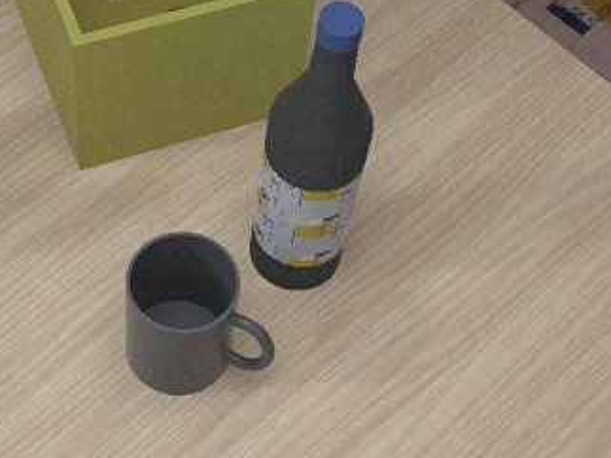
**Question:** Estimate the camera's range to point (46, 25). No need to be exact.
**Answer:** The photo places point (46, 25) at a depth of 114 centimetres.

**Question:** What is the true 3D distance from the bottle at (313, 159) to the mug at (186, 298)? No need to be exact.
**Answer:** The vector from the bottle at (313, 159) to the mug at (186, 298) has a length of 20 centimetres.

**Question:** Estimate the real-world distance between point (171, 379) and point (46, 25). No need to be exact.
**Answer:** The distance separating point (171, 379) and point (46, 25) is roughly 31 centimetres.

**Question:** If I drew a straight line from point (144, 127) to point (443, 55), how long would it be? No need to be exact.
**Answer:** The direct distance between point (144, 127) and point (443, 55) works out to 30 centimetres.

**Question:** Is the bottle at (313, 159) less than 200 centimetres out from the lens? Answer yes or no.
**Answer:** yes

